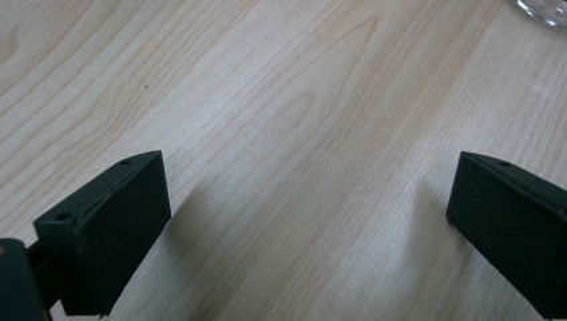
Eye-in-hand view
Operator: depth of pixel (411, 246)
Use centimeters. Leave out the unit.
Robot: 9.3
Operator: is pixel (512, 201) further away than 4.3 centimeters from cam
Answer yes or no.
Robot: yes
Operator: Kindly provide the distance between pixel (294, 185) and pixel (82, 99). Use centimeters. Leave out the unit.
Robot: 9.4
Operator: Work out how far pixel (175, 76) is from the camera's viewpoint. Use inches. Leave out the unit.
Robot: 4.7
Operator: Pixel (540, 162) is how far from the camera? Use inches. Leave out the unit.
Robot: 4.0
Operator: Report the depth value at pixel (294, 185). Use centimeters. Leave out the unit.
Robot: 10.1
